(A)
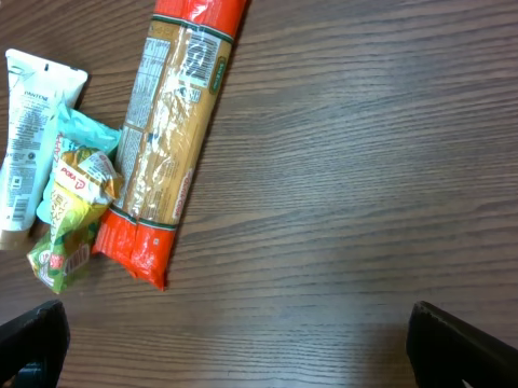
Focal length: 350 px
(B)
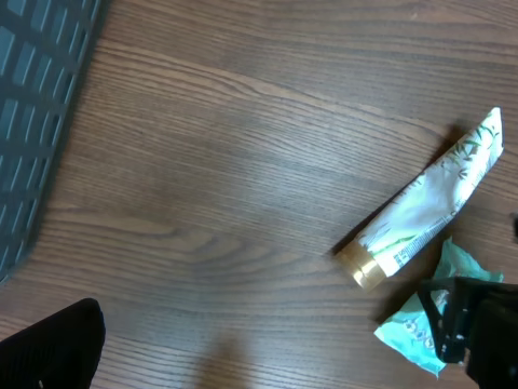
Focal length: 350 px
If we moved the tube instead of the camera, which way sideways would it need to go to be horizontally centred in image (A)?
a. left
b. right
b
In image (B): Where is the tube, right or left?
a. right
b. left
a
